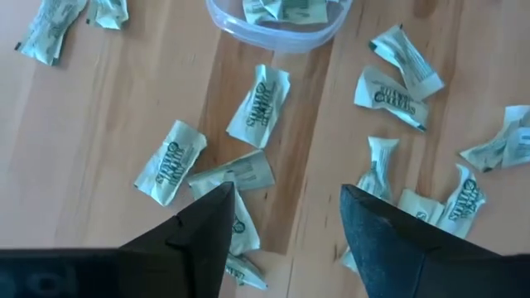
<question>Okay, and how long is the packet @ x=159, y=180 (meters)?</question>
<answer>0.060 m</answer>
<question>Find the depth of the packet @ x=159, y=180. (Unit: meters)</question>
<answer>0.200 m</answer>
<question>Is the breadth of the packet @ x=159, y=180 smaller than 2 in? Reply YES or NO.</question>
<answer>YES</answer>
